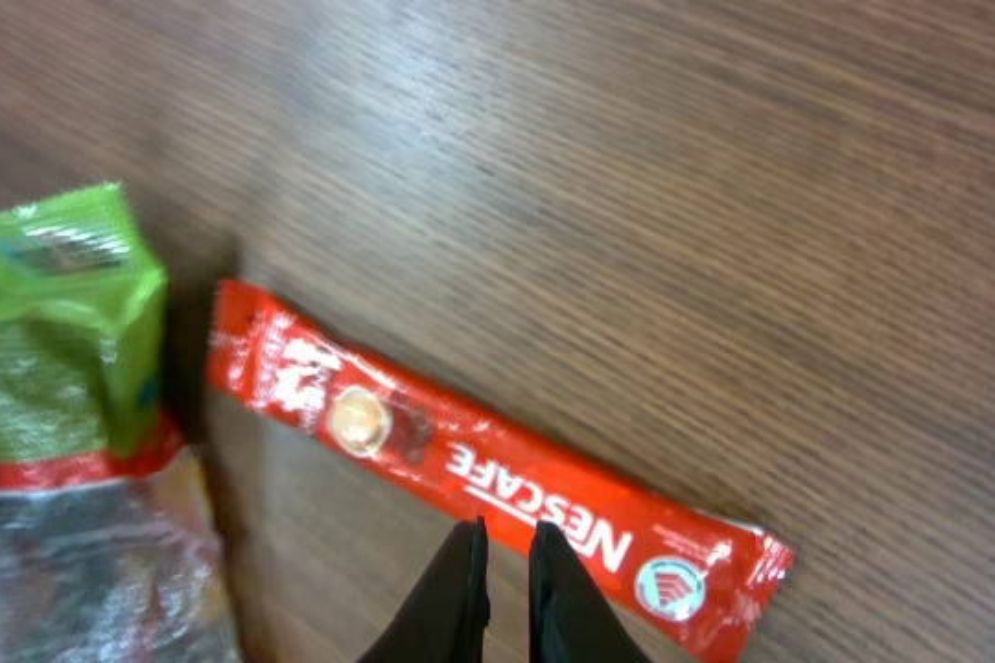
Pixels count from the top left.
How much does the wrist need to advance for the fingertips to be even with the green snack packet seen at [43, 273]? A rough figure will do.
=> Something like 0.08 m.
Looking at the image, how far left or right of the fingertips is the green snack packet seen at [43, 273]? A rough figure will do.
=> About 0.13 m to the left.
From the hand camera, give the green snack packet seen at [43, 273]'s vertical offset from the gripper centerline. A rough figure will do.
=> You need 0.02 m up.
